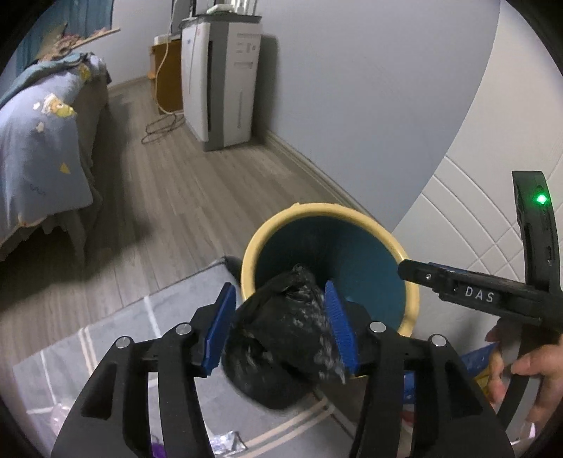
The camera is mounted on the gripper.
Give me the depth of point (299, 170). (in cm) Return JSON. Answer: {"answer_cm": 82.3}
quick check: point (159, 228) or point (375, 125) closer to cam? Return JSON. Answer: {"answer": "point (375, 125)"}
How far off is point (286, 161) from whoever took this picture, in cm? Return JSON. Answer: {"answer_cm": 85.9}
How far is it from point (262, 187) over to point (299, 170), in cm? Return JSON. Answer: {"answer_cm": 17.3}
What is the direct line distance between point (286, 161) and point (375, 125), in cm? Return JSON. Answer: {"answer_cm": 43.3}
